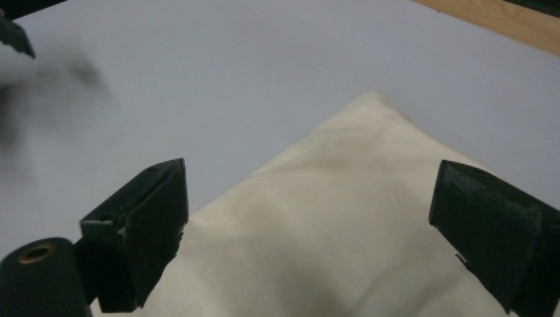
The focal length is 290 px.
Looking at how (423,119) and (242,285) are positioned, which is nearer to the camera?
(242,285)

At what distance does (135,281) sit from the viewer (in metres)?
0.064

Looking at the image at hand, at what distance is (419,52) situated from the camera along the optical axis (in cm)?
26.0

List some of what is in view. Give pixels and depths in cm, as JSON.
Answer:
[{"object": "cream cloth", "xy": [330, 223], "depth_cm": 15.6}]

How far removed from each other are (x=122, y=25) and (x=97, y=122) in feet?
0.555

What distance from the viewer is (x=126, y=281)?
63mm

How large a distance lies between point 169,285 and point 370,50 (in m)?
0.250

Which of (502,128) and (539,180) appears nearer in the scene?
(539,180)

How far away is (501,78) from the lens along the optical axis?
231mm

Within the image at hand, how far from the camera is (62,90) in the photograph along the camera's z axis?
288mm

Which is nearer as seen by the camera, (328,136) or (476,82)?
(328,136)

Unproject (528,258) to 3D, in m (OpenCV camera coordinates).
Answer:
(0.052, 0.021, 0.060)

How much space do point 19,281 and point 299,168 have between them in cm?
13.7

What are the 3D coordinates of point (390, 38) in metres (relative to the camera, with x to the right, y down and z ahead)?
(0.107, -0.115, 0.276)

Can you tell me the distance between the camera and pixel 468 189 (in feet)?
0.251

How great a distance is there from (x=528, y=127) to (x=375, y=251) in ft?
0.499

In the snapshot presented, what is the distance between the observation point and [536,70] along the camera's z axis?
232mm

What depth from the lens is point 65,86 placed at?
291 millimetres
